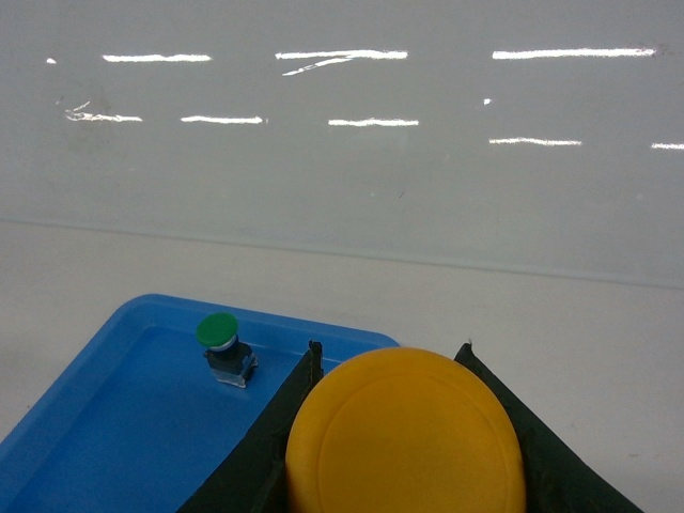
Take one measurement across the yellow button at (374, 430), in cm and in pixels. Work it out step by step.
Actual span ≈ 3.7 cm
Edge pixels: (292, 430), (513, 430)
Span in the image = 513 − 292 = 221 px
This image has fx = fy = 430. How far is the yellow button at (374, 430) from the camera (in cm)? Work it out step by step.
Depth = focal length × actual span ÷ span in the image = 430 × 3.7 ÷ 221 = 7.2 cm
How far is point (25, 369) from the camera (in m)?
0.47
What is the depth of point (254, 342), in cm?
45.4
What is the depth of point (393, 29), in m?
0.46
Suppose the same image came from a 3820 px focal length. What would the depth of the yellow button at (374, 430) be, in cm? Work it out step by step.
Depth = focal length × actual span ÷ span in the image = 3820 × 3.7 ÷ 221 = 64.0 cm
